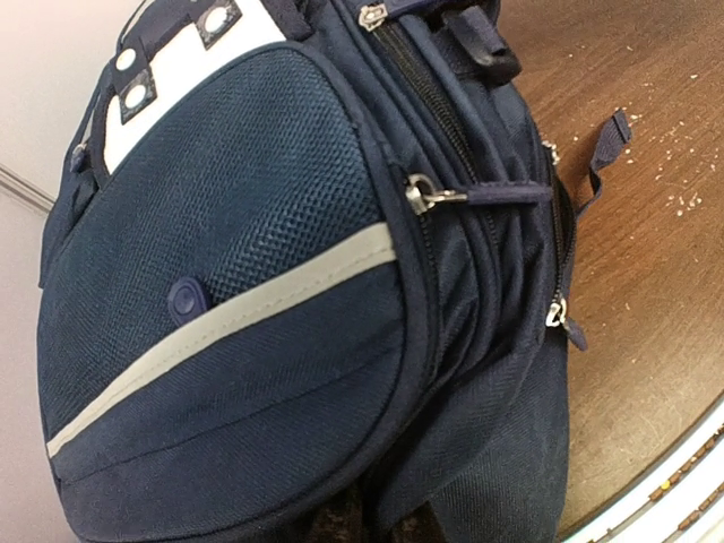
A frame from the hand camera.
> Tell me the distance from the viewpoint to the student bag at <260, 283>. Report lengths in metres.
Depth: 0.089 metres.
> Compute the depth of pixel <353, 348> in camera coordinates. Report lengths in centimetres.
Close to 8.4 centimetres.
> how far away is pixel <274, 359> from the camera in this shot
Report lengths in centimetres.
Somewhere near 8.6 centimetres.
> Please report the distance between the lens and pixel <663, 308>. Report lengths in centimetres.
Somewhere near 18.8 centimetres.
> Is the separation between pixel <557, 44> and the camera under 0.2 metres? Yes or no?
No.
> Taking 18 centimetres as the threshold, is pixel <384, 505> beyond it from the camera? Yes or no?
No.
